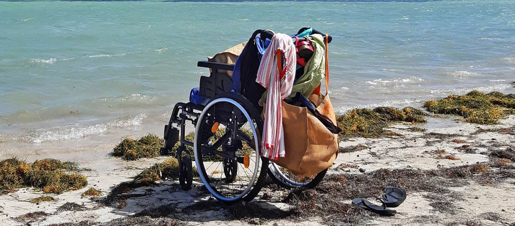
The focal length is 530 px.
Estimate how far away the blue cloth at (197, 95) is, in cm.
472.3
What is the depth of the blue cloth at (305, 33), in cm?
425.8
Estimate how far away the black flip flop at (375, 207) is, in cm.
411.7
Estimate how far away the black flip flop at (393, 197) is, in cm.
430.9
